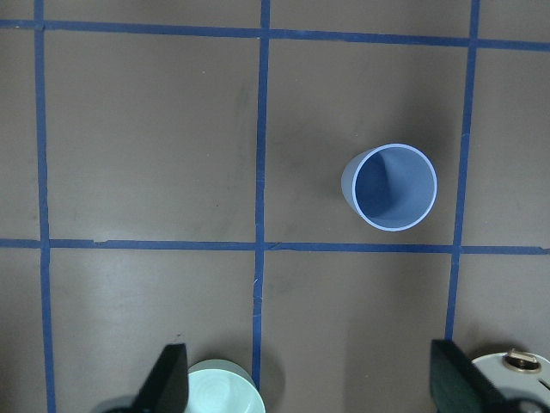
Camera distance of the point at (499, 104)? Report lengths in cm. -> 46.3
How long would a straight line from the point at (499, 104) to the point at (273, 199) be? Report lengths in cm. -> 28.5
Depth of the point at (239, 170) from the viewer? Report lengths in cm. -> 45.8
Estimate the true distance between the point at (360, 393) and the point at (5, 387). Report lengths in cm. -> 43.3
